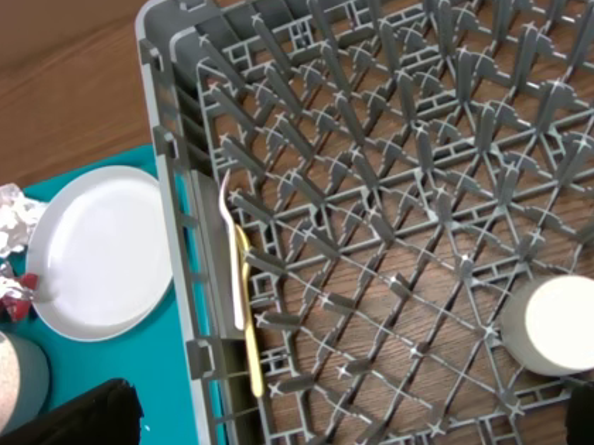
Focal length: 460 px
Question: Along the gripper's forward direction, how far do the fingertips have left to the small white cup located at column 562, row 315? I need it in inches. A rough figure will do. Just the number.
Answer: 6

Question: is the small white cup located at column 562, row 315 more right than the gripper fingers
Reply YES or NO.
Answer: YES

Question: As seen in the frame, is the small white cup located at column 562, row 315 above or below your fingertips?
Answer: above

